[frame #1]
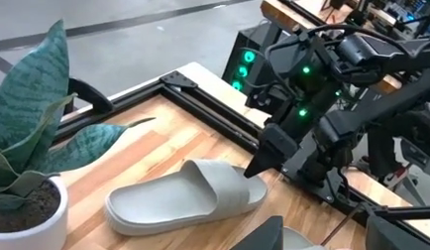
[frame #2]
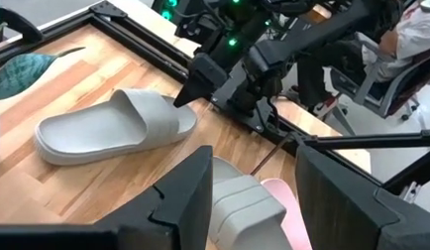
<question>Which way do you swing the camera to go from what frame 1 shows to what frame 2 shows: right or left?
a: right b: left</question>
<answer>a</answer>
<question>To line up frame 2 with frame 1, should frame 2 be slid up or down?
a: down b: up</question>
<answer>a</answer>
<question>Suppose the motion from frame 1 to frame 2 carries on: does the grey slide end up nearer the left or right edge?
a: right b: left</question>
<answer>b</answer>
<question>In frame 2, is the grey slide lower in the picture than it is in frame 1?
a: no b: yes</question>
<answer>a</answer>
